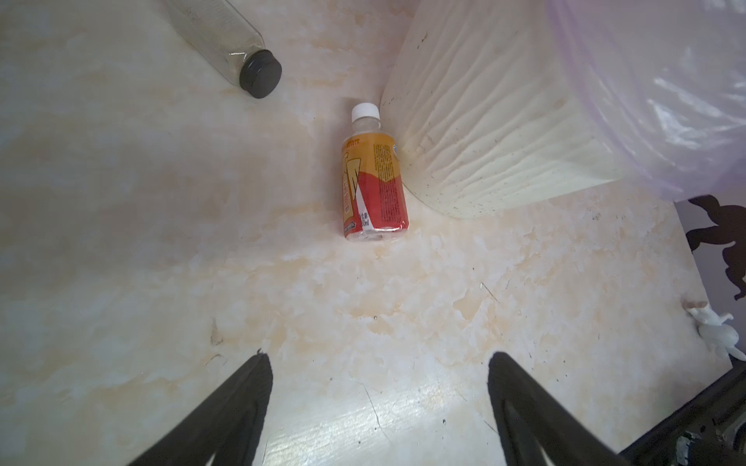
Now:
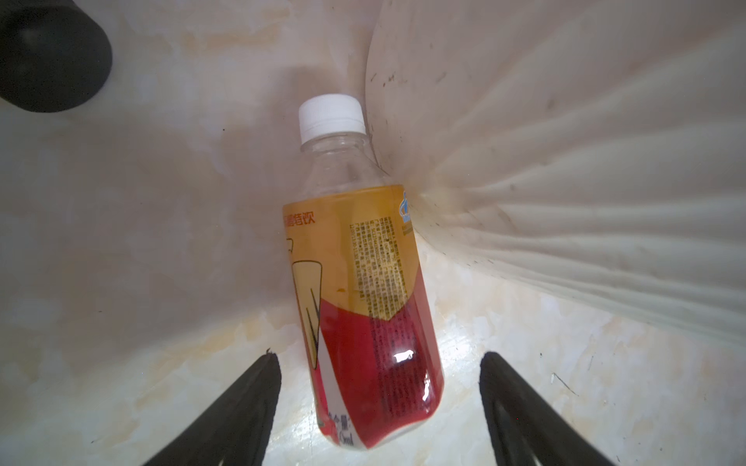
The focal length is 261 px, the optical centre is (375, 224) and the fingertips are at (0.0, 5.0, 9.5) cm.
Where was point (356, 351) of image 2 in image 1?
[372, 189]
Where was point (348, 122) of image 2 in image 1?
[372, 113]
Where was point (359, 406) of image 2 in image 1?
[372, 209]
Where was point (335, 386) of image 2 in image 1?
[362, 202]
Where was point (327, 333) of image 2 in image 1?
[361, 182]
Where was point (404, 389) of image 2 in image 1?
[391, 211]
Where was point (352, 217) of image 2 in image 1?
[374, 141]
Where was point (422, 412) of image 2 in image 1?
[397, 223]
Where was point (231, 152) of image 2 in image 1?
[317, 127]
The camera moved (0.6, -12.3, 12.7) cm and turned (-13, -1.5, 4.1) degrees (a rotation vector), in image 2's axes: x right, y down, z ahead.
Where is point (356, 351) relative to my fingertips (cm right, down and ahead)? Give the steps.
In image 1: (372, 189)
Lens distortion: small
Corrected for the turn = (372, 189) rotated by (13, 1.5, -4.1) degrees = (374, 126)
Disparity in y = 126 - 351 = -225 px
Pixels from centre = 126 - 224 = -98 px
Depth = (focal length * move down - pixels from centre * move ahead) / disparity = (261 * (-12.3) - (-98) * 12.7) / (-225) = (-3210.3 - (-1244.6)) / (-225) = -1965.7 / (-225) = 8.7 cm
Right of the camera ≈ -0.6 cm
Down from the camera ≈ 4.0 cm
Offset = (right, down, depth) - fingertips = (-0.6, 4.0, 8.7) - (0.0, 5.0, 9.5) = (-0.6, -1.0, -0.8) cm
Would closing now pinch that exact spot? maybe
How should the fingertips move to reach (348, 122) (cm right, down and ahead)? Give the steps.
In image 1: (372, 113)
Lens distortion: small, but non-square pixels can throw off triangulation
Depth ≈ 11.1 cm
Right of the camera ≈ -1.2 cm
Down from the camera ≈ -4.1 cm
Offset = (right, down, depth) - fingertips = (-1.2, -4.1, 11.1) - (0.0, 5.0, 9.5) = (-1.2, -9.1, 1.6) cm
Would closing now pinch that exact spot? no
